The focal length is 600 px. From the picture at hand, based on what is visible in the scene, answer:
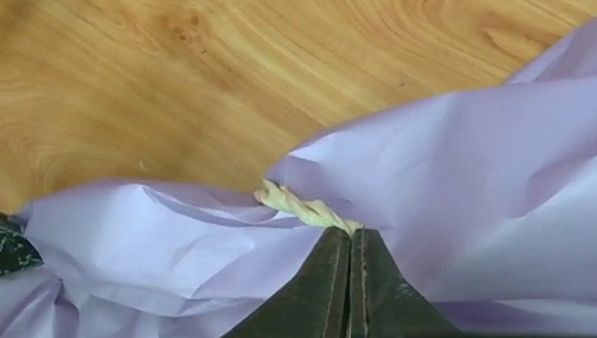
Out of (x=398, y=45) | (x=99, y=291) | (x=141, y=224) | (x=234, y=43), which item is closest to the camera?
(x=141, y=224)

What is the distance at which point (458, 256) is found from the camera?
0.531ft

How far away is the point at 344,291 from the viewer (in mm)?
101

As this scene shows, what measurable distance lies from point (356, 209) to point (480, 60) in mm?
135

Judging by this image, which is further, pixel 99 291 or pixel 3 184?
pixel 3 184

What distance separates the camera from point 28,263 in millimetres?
265

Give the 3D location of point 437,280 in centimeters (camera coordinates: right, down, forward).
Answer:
(3.9, 3.1, 16.5)

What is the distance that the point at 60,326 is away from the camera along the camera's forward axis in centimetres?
27.9

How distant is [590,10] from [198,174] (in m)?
0.213

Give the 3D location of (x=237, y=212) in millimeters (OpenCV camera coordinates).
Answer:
(-21, 15, 210)

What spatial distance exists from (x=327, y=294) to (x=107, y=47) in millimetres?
289

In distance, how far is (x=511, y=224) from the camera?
153mm

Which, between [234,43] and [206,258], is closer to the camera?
[206,258]

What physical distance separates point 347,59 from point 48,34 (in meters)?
0.182

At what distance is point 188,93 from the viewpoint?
0.329 metres

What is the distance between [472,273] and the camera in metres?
0.162

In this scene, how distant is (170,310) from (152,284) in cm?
1.6

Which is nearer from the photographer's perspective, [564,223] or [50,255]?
[564,223]

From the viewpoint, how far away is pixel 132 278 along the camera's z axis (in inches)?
9.06

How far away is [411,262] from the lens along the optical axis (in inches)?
6.80

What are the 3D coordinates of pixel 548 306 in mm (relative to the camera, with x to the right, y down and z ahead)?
(72, 39, 164)

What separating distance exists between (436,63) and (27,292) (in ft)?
0.715

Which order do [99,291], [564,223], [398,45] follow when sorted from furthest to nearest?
[398,45], [99,291], [564,223]
